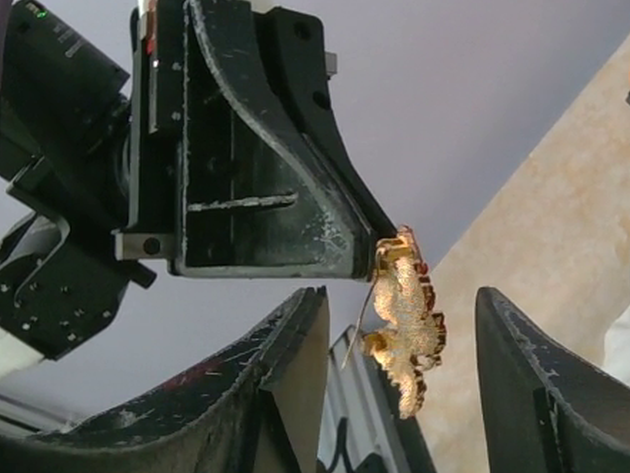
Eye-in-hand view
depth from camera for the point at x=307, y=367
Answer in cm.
about 11.1 cm
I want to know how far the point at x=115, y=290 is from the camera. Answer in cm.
about 32.4 cm
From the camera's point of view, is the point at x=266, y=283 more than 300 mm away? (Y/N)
Y
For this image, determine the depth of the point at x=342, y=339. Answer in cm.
about 80.9 cm
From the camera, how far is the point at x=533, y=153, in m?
about 0.653 m
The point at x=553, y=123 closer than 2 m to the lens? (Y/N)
Y
